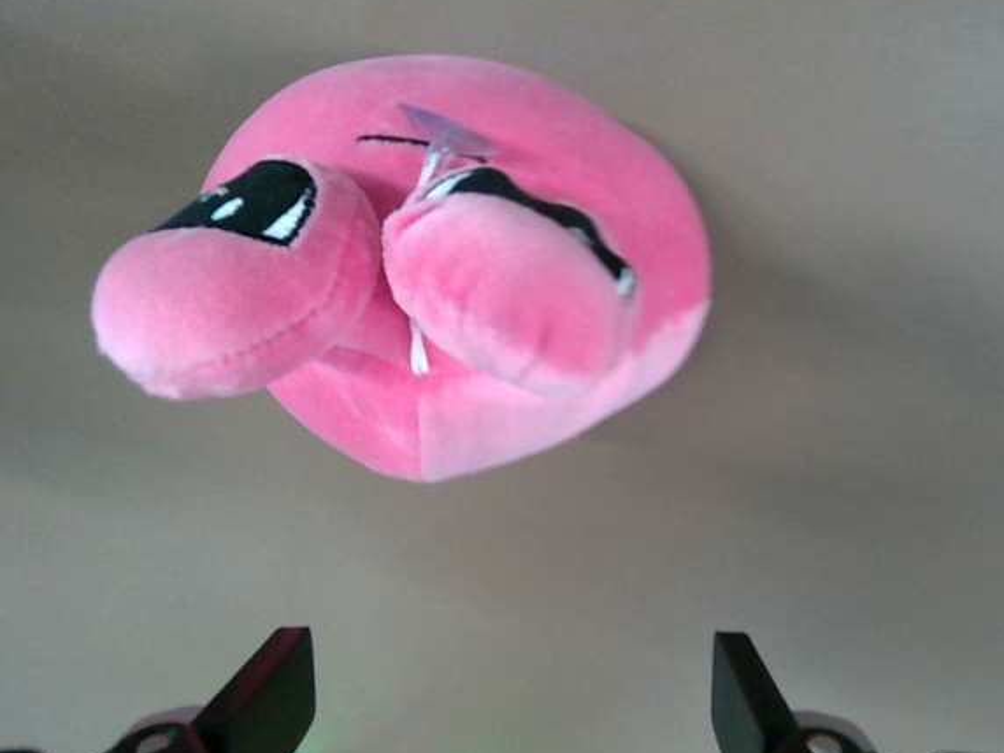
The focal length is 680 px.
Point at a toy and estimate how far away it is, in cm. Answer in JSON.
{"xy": [453, 265], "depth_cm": 13.2}
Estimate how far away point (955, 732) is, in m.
0.449
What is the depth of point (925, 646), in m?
0.415
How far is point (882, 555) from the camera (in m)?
0.385
